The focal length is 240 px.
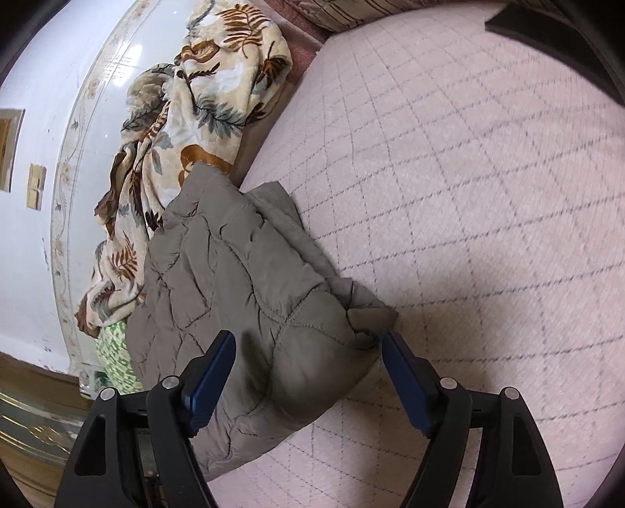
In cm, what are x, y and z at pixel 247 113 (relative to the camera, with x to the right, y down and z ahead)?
(-10.8, -27.5, 34.6)

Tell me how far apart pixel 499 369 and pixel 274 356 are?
4.79 inches

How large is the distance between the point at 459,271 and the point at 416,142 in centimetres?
10.4

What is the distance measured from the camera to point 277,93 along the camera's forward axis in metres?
0.355

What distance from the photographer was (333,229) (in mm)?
206

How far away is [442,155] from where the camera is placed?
0.132m

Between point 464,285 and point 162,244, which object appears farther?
point 162,244

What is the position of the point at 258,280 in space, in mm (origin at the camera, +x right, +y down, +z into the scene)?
(-31, 6, 144)

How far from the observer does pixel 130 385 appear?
23.69 inches

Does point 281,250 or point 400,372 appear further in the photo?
point 281,250

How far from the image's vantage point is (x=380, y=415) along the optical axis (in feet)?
0.445

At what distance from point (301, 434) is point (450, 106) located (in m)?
0.306

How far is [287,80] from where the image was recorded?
358mm

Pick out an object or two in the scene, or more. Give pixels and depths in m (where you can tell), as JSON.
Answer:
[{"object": "glossy white floor", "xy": [35, 250]}, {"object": "jacket", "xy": [242, 281], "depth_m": 0.152}, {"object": "leaf-print blanket", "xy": [203, 90], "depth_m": 0.332}]

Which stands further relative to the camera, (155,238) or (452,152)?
(155,238)

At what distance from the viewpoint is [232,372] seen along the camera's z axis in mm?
142

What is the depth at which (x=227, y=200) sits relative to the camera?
19.1 cm

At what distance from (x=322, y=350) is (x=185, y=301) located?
0.518 ft
